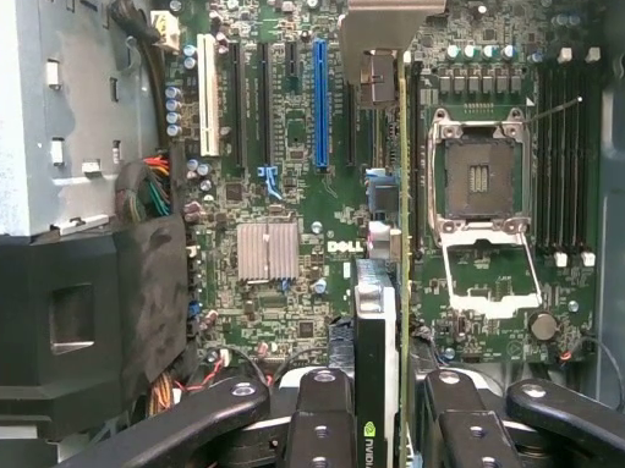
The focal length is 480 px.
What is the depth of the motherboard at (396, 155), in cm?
35.6
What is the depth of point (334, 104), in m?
0.354
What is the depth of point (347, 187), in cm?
36.0
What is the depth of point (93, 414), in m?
0.242
